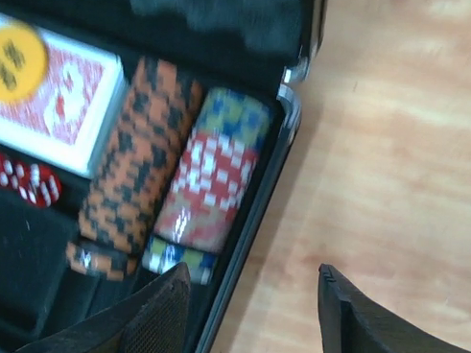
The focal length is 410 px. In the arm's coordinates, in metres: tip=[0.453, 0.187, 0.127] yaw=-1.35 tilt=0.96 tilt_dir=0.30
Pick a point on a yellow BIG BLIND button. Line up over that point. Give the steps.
Yellow BIG BLIND button: at (8, 59)
Where the gripper would land: (281, 268)
Error right in the picture ≈ -0.161 m
Error up in the picture ≈ 0.124 m
Picture right, in the arm's axes = (cos(yaw), sin(yaw)) = (cos(-1.35), sin(-1.35)) = (0.219, -0.976)
Picture up, in the arm's axes = (-sin(yaw), cos(yaw)) = (0.976, 0.219)
Move = error right * picture right + error up * picture up = -0.161 * (0.219, -0.976) + 0.124 * (0.976, 0.219) = (0.086, 0.184) m
New position = tip + move = (0.453, 0.187) + (0.086, 0.184) = (0.539, 0.371) m
Distance to move = sqrt(0.086^2 + 0.184^2) = 0.203 m
Lined up before the move (within 0.02 m)? 0.203 >= 0.02, so no
